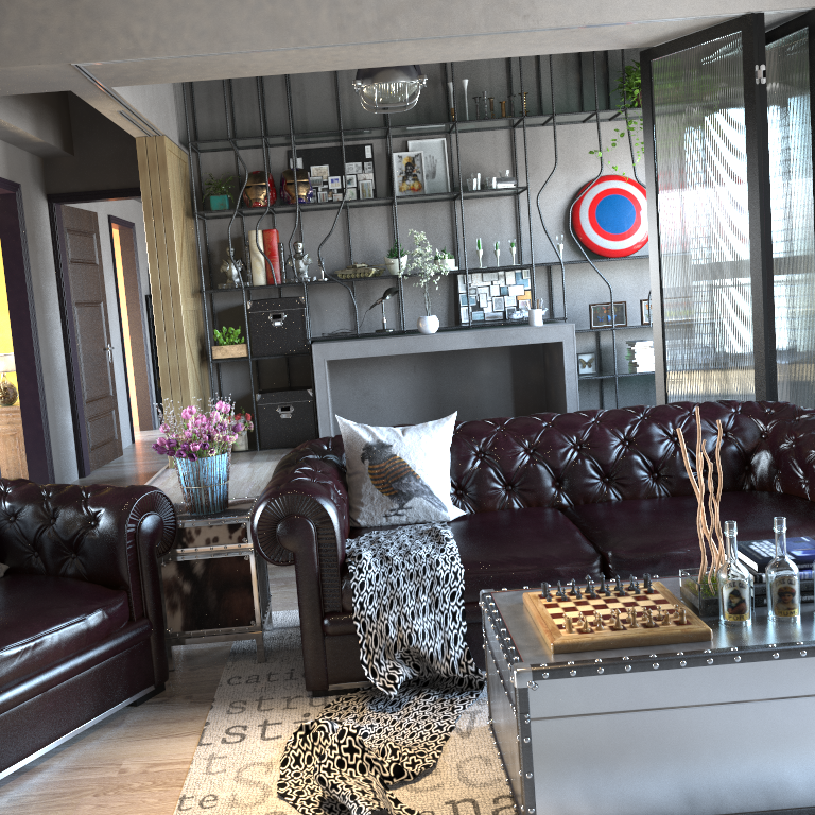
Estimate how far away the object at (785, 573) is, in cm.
258.0
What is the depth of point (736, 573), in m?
2.536
